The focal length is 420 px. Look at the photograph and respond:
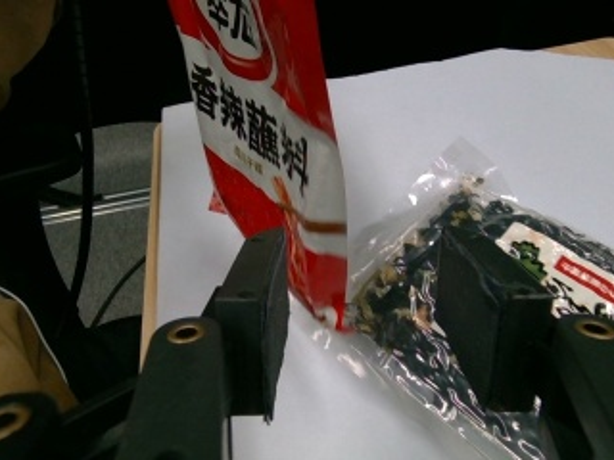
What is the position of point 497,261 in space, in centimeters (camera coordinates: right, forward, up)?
(3.7, 8.0, -0.6)

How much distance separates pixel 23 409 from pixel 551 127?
435 mm

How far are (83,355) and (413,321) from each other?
11.57 inches

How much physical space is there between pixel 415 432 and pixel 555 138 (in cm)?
29.5

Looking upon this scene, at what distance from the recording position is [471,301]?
0.262 ft

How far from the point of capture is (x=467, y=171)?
1.041 ft

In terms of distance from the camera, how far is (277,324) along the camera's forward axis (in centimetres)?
8.4

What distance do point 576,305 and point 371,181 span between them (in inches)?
6.99

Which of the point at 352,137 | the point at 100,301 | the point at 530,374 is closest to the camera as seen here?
the point at 530,374

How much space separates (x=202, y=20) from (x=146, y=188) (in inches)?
53.26

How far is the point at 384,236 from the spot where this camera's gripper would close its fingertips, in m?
0.190

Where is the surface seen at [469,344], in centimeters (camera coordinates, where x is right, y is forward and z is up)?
(3.2, 8.1, -2.3)

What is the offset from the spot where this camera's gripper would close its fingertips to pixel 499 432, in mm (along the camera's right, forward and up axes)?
(81, 90, -94)

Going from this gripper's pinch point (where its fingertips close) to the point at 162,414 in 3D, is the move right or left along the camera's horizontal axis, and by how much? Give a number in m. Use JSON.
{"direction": "left", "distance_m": 0.033}

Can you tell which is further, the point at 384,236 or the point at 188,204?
the point at 188,204

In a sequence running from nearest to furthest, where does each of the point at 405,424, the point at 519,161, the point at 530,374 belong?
1. the point at 530,374
2. the point at 405,424
3. the point at 519,161

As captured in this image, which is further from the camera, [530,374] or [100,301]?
[100,301]

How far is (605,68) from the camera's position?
1.446ft

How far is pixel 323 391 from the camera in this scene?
239mm

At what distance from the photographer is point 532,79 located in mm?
435

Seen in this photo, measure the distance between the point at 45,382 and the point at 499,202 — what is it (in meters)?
0.363

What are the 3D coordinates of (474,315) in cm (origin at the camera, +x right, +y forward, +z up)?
(3.2, 7.9, -1.6)

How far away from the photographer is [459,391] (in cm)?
21.3

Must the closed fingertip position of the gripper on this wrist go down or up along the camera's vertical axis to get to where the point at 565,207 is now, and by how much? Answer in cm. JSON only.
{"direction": "up", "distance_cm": 2.4}

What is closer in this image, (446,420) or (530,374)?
(530,374)

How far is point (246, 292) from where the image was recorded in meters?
0.074

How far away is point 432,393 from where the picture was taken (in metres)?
0.216
